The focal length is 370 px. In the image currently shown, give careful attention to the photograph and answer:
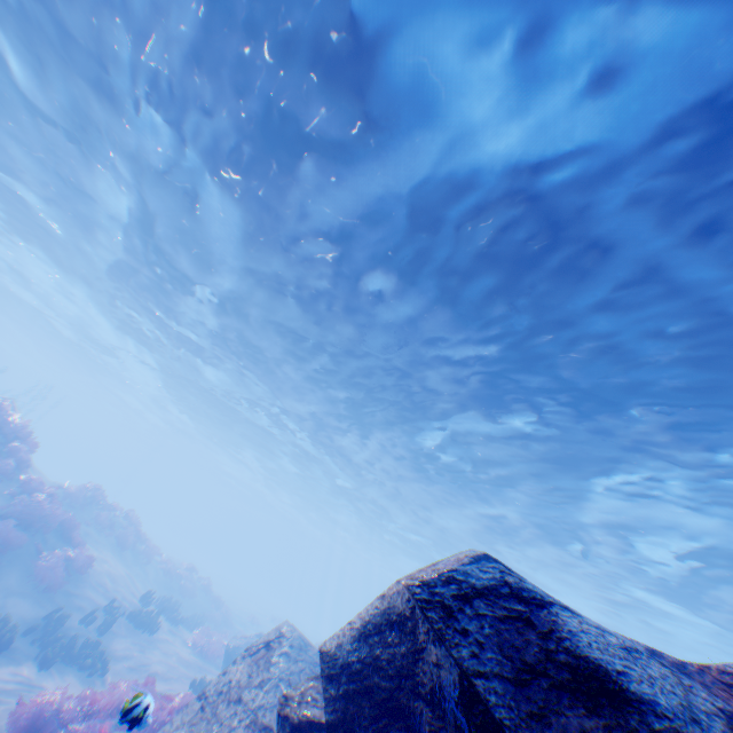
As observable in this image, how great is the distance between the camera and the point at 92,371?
49.0 m

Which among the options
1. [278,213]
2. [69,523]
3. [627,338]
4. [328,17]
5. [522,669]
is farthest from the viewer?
[69,523]

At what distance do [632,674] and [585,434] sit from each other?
12.8 metres

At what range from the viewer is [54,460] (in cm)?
7875

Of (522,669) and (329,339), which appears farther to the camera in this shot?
(329,339)

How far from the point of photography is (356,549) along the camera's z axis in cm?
6494

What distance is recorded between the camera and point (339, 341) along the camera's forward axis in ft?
51.9

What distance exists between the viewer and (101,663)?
39.7 feet

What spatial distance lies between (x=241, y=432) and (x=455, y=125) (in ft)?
114

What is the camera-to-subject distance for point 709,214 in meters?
6.79

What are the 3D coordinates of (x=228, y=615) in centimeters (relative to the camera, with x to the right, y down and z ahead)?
(-1034, 1867, 2747)

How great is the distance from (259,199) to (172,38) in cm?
404

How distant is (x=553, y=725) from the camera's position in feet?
6.21

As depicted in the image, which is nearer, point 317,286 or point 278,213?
point 278,213

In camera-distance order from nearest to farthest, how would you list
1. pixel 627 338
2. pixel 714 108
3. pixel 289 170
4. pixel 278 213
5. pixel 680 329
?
pixel 714 108
pixel 680 329
pixel 627 338
pixel 289 170
pixel 278 213

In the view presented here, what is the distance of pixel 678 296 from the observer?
8.12m

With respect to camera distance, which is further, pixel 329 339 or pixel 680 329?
pixel 329 339

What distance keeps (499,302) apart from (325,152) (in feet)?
20.2

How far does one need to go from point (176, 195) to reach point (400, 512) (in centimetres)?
2911

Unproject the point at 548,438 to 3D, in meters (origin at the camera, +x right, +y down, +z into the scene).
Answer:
(7.09, 2.80, 14.32)

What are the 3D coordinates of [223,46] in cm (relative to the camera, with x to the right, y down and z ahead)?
(-329, -738, 845)

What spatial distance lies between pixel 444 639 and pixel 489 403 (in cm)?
1289

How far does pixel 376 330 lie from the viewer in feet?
46.1
